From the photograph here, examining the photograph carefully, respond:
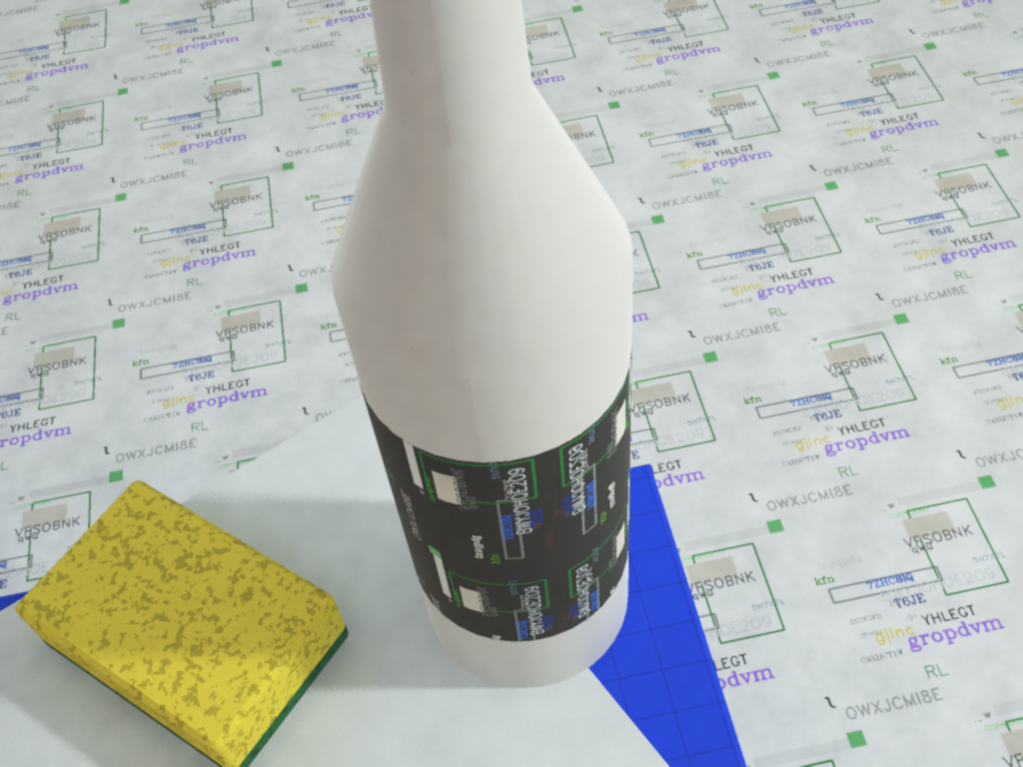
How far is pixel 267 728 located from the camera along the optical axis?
407 mm

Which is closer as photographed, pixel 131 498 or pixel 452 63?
pixel 452 63

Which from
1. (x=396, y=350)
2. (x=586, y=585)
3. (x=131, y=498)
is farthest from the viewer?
(x=131, y=498)

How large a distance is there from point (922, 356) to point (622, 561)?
3.293 feet

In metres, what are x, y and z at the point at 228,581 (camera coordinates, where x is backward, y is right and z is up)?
(-0.418, -0.102, -0.072)

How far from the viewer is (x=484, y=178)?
24.5cm

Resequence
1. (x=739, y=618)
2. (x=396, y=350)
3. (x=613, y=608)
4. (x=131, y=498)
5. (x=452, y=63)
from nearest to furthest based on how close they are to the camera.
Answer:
(x=452, y=63) → (x=396, y=350) → (x=613, y=608) → (x=131, y=498) → (x=739, y=618)

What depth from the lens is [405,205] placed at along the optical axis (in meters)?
0.252

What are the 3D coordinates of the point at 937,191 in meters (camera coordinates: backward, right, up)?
(-1.445, 0.532, 0.240)

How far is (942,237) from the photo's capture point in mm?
1399

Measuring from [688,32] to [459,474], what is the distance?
148.9 centimetres

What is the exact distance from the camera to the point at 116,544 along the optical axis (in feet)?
1.412

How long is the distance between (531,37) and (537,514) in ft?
4.826

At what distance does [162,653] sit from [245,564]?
4.2 centimetres

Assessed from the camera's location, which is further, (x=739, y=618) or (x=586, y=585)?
(x=739, y=618)

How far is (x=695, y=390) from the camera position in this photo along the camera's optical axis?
4.232 ft

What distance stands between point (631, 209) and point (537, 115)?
123.6cm

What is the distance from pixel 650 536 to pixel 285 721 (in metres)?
0.153

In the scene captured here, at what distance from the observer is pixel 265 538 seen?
1.517 ft

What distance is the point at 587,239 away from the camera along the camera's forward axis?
0.267 m

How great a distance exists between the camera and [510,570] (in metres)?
0.345

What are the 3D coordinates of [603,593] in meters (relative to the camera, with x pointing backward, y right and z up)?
(-0.385, 0.031, -0.070)

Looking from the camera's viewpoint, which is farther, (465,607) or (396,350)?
(465,607)
